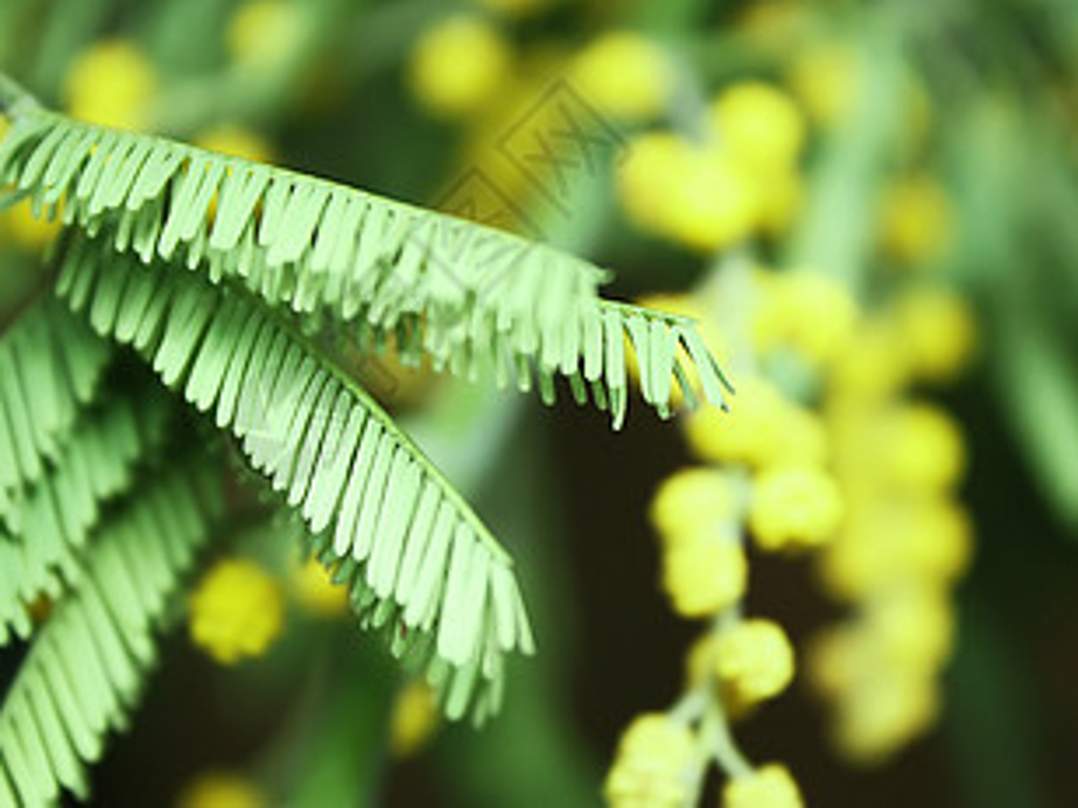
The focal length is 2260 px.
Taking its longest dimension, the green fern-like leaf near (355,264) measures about 3.8 cm.
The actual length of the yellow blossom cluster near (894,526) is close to 3.8 cm.
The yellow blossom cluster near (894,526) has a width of 1.0 cm.
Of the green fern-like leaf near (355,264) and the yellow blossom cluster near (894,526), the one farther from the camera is the yellow blossom cluster.
